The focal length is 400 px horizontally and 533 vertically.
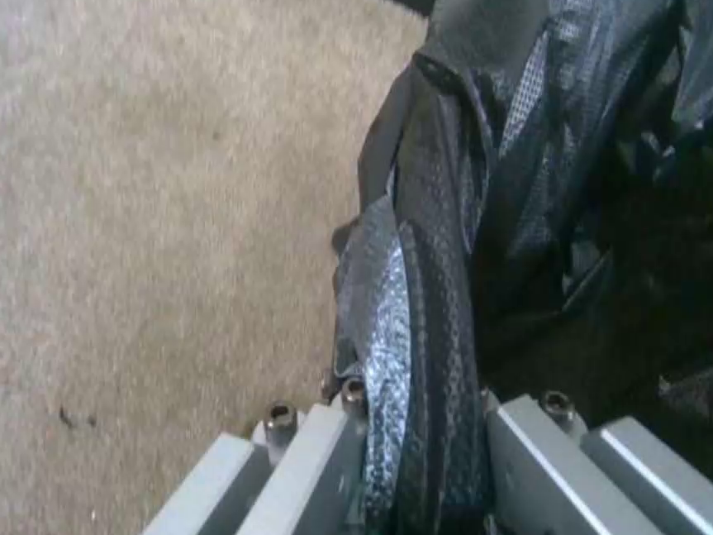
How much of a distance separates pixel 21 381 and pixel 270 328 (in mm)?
173

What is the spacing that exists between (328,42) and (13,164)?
0.959ft

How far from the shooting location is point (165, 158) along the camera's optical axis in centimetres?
35.0

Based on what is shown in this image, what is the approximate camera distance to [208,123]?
370 mm

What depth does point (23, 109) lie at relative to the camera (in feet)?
1.058

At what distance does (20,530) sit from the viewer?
26.0cm

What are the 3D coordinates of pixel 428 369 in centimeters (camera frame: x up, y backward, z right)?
(-1.8, -9.7, 1.7)

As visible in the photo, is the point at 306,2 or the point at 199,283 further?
the point at 306,2

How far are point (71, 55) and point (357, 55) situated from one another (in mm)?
268

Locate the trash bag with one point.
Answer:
[413, 376]

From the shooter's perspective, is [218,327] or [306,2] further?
[306,2]

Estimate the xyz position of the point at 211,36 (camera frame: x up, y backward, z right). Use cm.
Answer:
(16.8, -39.1, -14.1)

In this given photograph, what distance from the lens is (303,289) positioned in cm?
35.9

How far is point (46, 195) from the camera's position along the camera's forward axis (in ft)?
1.029

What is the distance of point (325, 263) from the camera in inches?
14.64

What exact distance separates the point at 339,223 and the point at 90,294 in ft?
0.684

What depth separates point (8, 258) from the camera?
0.971 ft
